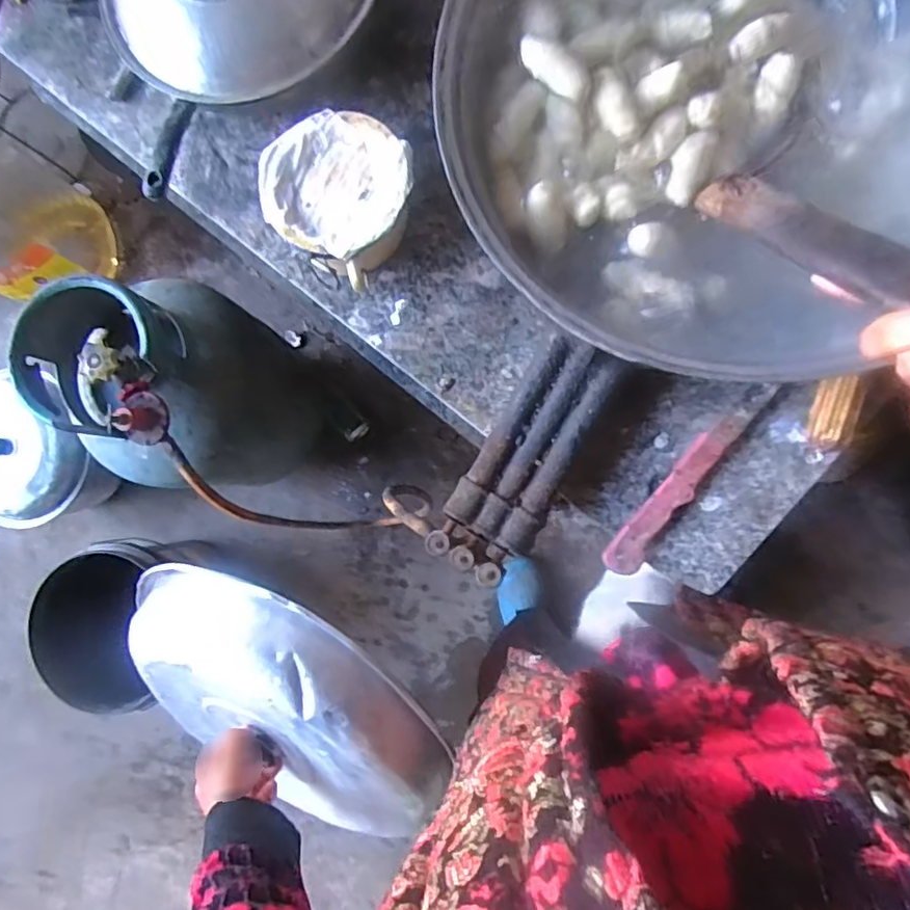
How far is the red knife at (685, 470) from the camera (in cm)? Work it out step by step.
Opposite edges: (762, 386), (611, 571)
Actual size parallel to the image plane ≈ 24.6 cm
Apparent size = √((762 - 611)² + (571 - 386)²) = 239 px
Focal length ≈ 630 px
Distance = focal length × actual size / apparent size = 630 × 24.6 / 239 = 64.8 cm
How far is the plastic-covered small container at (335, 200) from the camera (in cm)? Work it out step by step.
Opposite edges: (274, 139), (400, 241)
Actual size parallel to the image plane ≈ 18.1 cm
Apparent size = √((400 - 274)² + (241 - 139)²) = 162 px
Distance = focal length × actual size / apparent size = 630 × 18.1 / 162 = 70.4 cm
